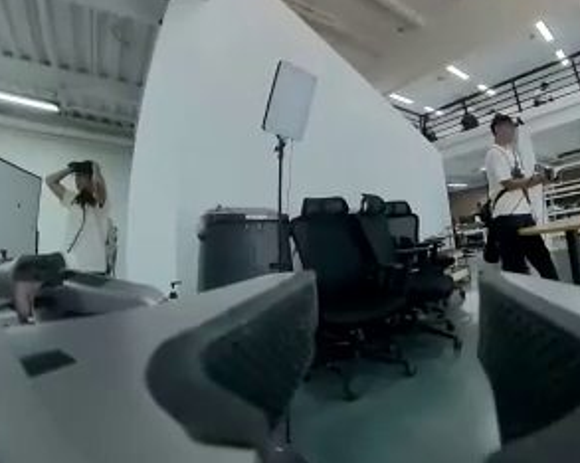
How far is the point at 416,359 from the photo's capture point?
76.44 inches

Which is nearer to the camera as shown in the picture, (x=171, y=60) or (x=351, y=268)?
(x=171, y=60)

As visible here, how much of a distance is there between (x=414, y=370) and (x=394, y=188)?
2.360m

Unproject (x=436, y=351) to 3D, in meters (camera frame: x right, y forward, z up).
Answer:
(0.950, 1.987, -0.897)

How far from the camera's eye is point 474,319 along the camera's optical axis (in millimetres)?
2392

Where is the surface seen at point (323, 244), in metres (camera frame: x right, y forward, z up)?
(0.231, 2.183, -0.094)

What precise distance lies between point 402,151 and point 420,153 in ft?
1.701

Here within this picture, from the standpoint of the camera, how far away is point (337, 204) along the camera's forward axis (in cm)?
230.1

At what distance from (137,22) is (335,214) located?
2472mm

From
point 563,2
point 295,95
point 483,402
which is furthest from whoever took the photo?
point 563,2

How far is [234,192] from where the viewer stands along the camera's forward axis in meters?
2.329

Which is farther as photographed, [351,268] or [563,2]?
[563,2]

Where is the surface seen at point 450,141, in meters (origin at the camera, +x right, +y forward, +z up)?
(3.696, 6.089, 1.980)

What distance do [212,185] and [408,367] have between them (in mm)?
1748

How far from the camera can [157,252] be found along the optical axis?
1.744 m

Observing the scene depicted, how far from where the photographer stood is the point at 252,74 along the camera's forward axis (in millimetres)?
2592

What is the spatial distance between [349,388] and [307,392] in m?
0.256

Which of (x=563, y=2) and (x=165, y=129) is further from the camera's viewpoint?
(x=563, y=2)

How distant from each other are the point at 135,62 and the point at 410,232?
11.706 ft

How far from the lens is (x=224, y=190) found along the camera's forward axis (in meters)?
2.292

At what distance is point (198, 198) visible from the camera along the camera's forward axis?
85.17 inches

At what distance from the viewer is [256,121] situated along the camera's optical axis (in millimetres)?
2533

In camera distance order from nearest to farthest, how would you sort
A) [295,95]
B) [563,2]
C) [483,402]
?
[483,402] → [295,95] → [563,2]
